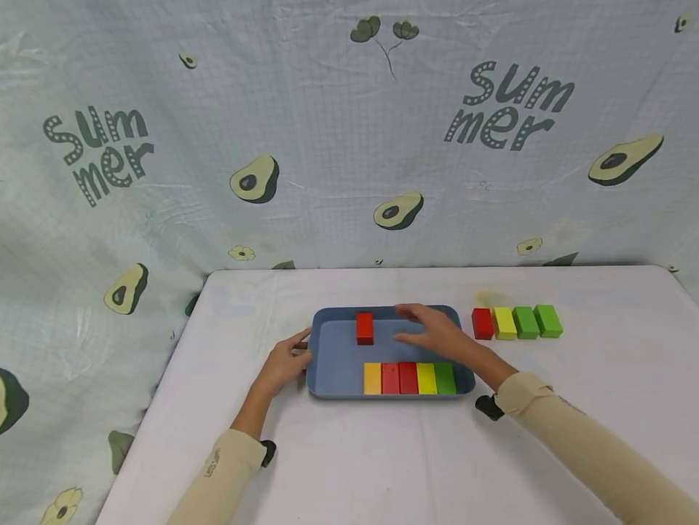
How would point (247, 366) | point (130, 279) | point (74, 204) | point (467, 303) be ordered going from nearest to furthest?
point (74, 204), point (130, 279), point (247, 366), point (467, 303)

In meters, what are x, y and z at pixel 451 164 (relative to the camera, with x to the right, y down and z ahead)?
(0.171, -0.183, 0.589)

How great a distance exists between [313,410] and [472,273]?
1.507 feet

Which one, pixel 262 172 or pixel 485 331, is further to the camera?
pixel 485 331

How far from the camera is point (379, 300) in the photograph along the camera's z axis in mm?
726

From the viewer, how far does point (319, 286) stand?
76.5 cm

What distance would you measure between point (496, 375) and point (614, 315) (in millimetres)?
373

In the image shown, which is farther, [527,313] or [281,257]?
[281,257]

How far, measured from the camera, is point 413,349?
2.034 ft

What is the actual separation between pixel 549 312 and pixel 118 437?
0.757 meters

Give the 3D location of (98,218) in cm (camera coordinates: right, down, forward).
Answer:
(-34.6, -6.7, 47.2)

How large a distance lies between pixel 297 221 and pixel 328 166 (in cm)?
14.2

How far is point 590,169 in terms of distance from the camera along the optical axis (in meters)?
0.603

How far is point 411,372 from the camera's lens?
59.0 cm

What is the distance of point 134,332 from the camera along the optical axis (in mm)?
554

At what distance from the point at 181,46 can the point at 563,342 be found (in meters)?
0.773

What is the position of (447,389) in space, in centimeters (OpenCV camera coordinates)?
(15.9, 22.9, 57.0)

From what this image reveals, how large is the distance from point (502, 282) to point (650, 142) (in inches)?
13.88

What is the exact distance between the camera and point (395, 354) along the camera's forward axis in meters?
0.615

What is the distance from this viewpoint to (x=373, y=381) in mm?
583

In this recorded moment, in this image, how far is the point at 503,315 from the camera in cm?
65.2

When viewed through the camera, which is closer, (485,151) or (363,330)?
(485,151)

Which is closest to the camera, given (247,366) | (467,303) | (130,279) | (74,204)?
(74,204)
